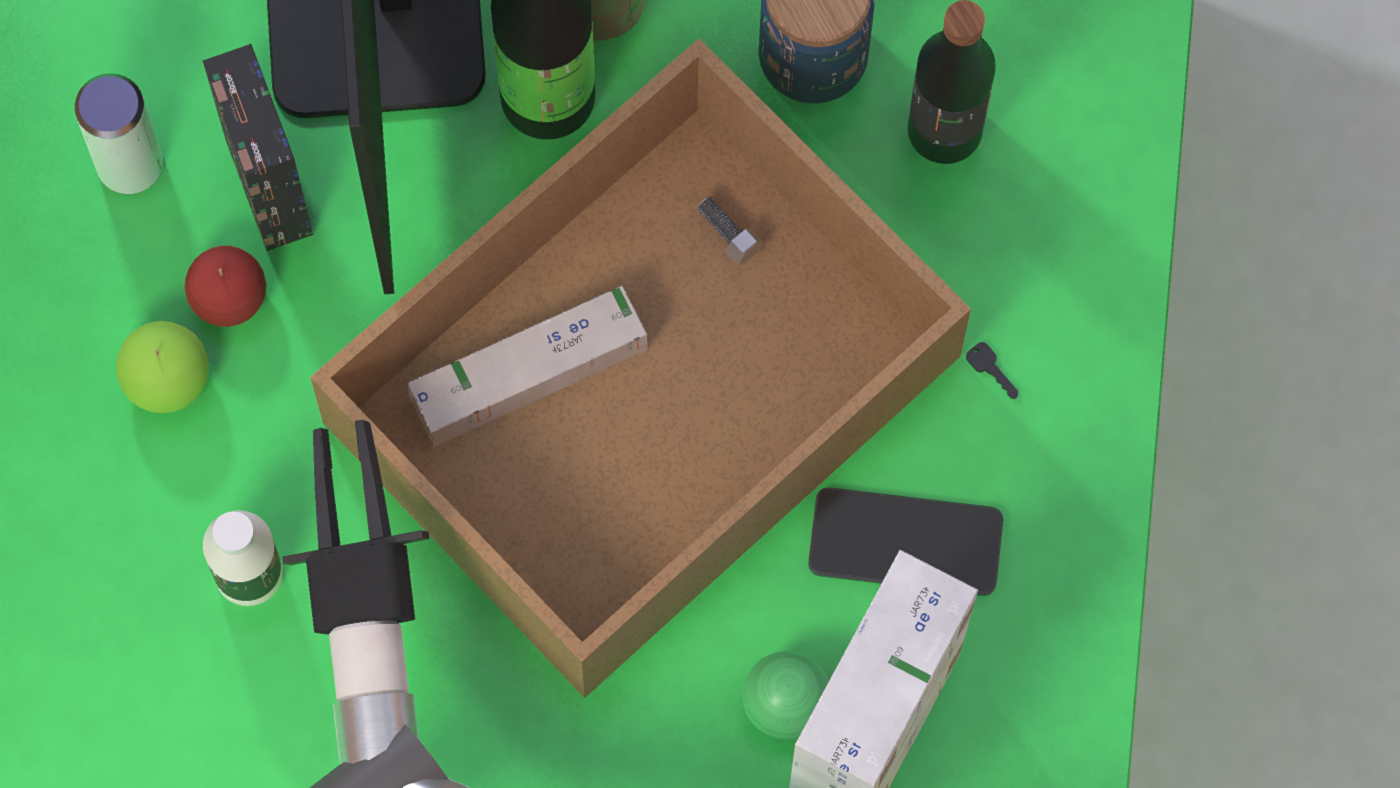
how far away is the key at (989, 366) from the ball at (783, 693)
A rough figure will do. -> Somewhere around 0.3 metres.
Work out whether the surface at (1271, 504) or the can at (119, 133) is the more distant one. -> The surface at (1271, 504) sits farther back.
If I'm looking through this camera, how far away is the key at (989, 366)? A rough figure will do. -> It's about 3.3 metres away.
